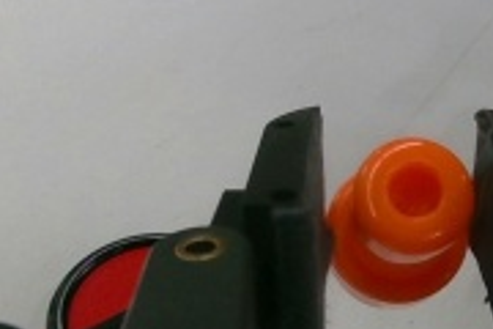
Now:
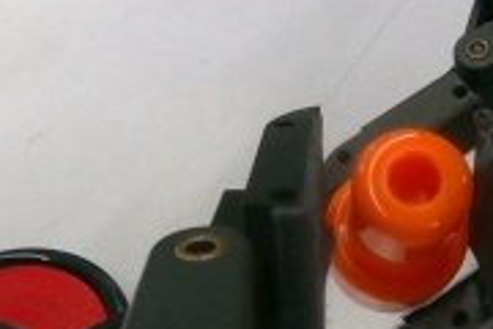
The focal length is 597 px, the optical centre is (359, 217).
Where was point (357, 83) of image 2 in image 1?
[433, 112]
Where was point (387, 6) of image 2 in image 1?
[459, 46]
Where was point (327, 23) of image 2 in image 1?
[406, 58]
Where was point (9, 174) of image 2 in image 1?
[142, 172]
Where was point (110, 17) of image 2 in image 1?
[221, 45]
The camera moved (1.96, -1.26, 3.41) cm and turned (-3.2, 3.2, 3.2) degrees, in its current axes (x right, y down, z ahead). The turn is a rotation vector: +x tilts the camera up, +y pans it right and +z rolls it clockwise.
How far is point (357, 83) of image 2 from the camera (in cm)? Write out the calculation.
In image 1: (433, 112)
Lens distortion: small
Corrected for the turn = (433, 112) rotated by (3.2, -3.2, -3.2) degrees = (393, 75)
Parallax in x = 393 - 357 = 36 px
Pixels from centre = 393 - 359 = 34 px
Depth = (focal length * move right - pixels from centre * move ahead) / parallax = (597 * 1.96 - 34 * 3.41) / 36 = (1170.12 - 115.94) / 36 = 1054.18 / 36 = 29.3 cm
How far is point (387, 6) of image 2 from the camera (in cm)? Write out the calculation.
In image 1: (459, 46)
Lens distortion: small
Corrected for the turn = (459, 46) rotated by (3.2, -3.2, -3.2) degrees = (416, 6)
Parallax in x = 416 - 387 = 29 px
Pixels from centre = 416 - 359 = 57 px
Depth = (focal length * move right - pixels from centre * move ahead) / parallax = (597 * 1.96 - 57 * 3.41) / 29 = (1170.12 - 194.37) / 29 = 975.75 / 29 = 33.6 cm
